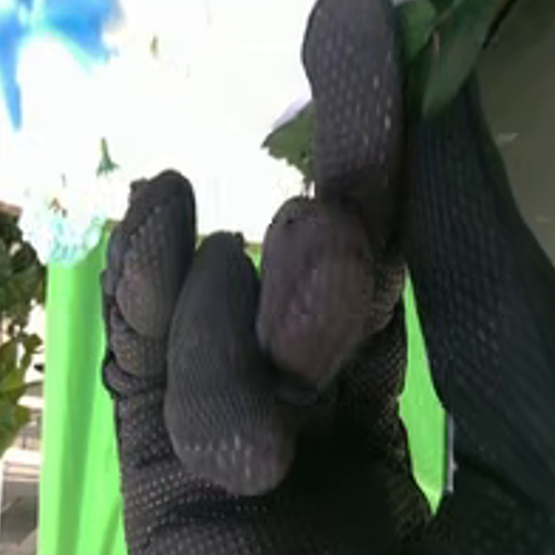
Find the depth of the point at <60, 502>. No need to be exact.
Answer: roughly 1.13 meters
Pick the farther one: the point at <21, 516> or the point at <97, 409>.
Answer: the point at <21, 516>
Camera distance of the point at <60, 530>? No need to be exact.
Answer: roughly 1.12 meters
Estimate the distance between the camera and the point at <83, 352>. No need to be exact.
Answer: roughly 1.17 meters
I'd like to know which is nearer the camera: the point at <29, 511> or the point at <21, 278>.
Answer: the point at <21, 278>
